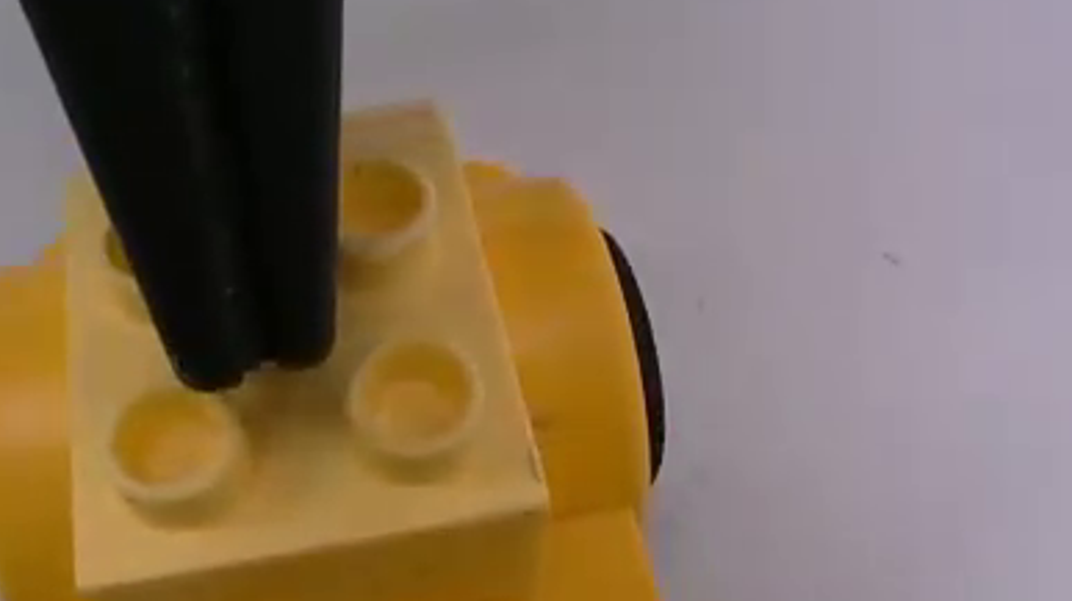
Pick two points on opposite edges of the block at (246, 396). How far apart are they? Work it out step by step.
Actual span ≈ 3.2 cm
Endpoints: (69, 434), (505, 341)
Span in the image = √((505 - 69)² + (434 - 341)²) = 446 px
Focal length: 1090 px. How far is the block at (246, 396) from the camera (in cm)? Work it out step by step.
Depth = focal length × actual span / span in the image = 1090 × 3.2 / 446 = 7.8 cm
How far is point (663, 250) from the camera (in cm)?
13.0
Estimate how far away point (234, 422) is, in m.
0.076
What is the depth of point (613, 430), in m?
0.091
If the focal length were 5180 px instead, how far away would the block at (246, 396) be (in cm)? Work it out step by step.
Depth = focal length × actual span / span in the image = 5180 × 3.2 / 446 = 37.2 cm
